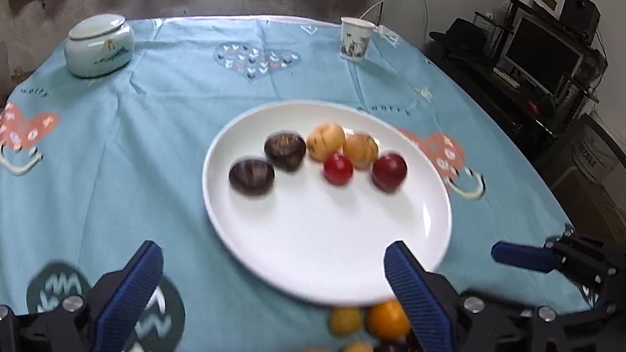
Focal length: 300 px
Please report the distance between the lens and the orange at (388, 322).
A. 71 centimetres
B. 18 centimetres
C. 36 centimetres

B.

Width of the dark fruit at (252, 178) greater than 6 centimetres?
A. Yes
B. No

B.

